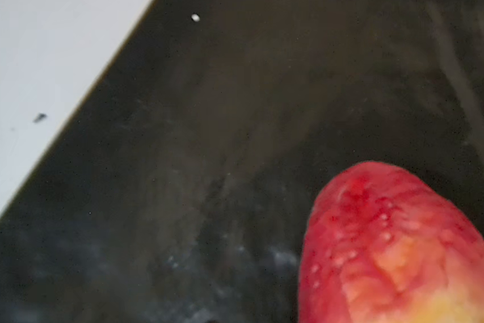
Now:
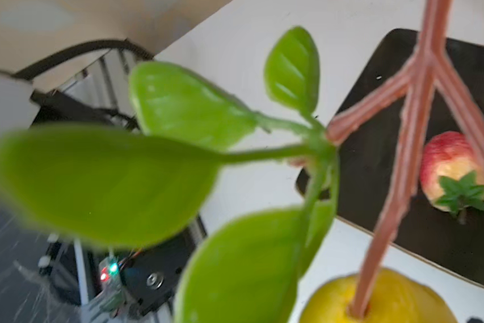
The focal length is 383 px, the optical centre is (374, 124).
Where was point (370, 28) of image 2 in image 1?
out of view
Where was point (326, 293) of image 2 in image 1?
out of view
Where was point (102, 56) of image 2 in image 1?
out of view
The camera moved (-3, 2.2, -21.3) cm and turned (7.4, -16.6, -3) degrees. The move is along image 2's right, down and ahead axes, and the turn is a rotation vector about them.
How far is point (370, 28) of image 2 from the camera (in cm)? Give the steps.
Match in image 1: out of view, so can't triangulate
Depth by eye ≈ 46.3 cm
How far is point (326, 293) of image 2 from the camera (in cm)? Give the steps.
Match in image 1: out of view, so can't triangulate
Depth by eye ≈ 8.3 cm
